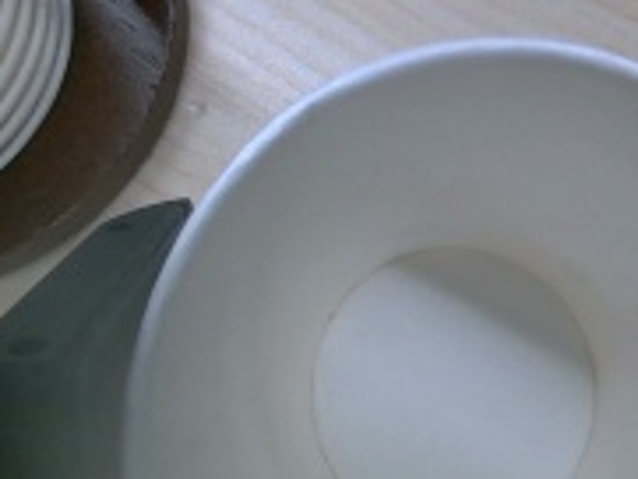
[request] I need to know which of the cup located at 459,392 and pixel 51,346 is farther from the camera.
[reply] The cup located at 459,392
